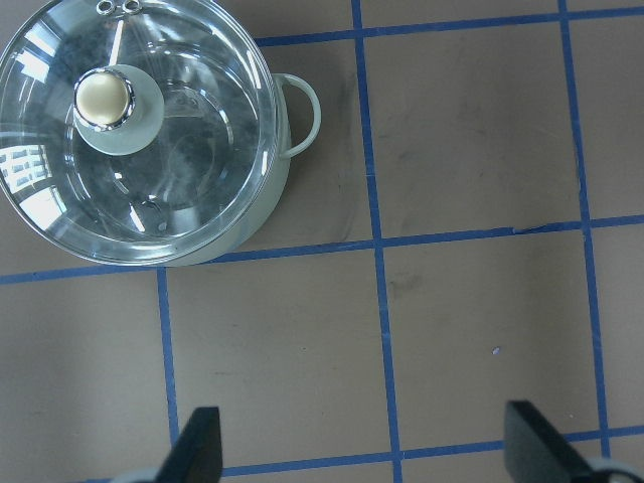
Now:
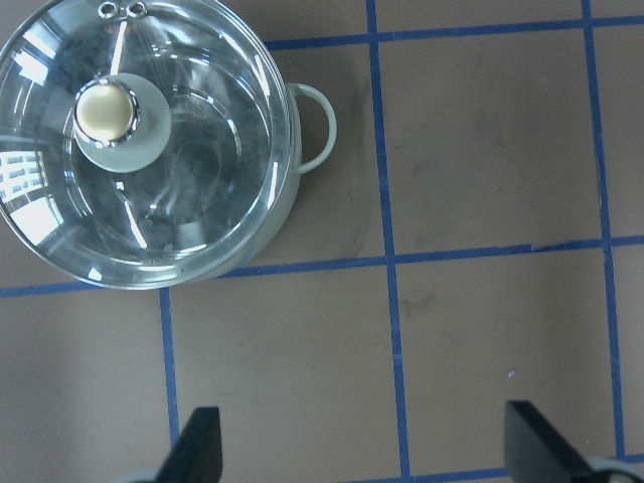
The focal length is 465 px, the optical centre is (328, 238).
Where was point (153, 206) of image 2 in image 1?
[152, 196]
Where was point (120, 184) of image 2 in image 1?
[118, 174]
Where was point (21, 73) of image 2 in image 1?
[23, 72]
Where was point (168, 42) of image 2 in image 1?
[162, 39]
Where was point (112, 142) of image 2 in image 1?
[109, 126]
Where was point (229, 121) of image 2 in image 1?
[221, 111]
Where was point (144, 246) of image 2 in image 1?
[142, 230]
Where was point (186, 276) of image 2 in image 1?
[179, 253]
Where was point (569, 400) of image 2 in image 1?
[552, 377]
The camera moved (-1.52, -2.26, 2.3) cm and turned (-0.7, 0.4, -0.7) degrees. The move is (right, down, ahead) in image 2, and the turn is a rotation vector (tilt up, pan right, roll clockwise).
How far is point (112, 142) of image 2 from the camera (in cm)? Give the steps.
In image 1: (109, 126)
Lens distortion: small
Corrected for the turn = (109, 126) rotated by (0.7, -0.4, 0.7) degrees = (106, 117)
Shift in y = 117 - 142 = -25 px
Pixels from centre = 117 - 238 = -121 px
Depth = (focal length × move down - pixels from centre × move ahead) / shift = (465 × (-2.26) - (-121) × 2.3) / (-25) = (-1050.9 - (-278.3)) / (-25) = -772.6 / (-25) = 30.9 cm
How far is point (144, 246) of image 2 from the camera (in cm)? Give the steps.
In image 1: (142, 230)
Lens distortion: small
Corrected for the turn = (142, 230) rotated by (0.7, -0.4, 0.7) degrees = (138, 222)
Shift in y = 222 - 246 = -24 px
Pixels from centre = 222 - 238 = -16 px
Depth = (focal length × move down - pixels from centre × move ahead) / shift = (465 × (-2.26) - (-16) × 2.3) / (-24) = (-1050.9 - (-36.8)) / (-24) = -1014.1 / (-24) = 42.3 cm
